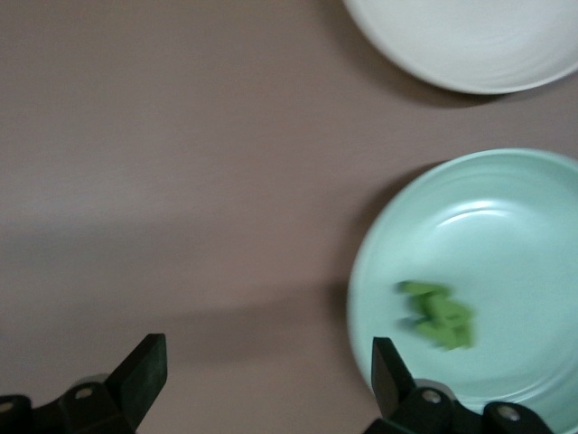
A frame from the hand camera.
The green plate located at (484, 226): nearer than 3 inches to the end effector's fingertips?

No

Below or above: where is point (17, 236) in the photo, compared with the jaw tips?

Above

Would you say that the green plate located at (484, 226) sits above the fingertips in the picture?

Yes

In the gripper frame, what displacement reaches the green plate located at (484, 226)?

Right 5.6 inches, up 2.0 inches, forward 3.2 inches

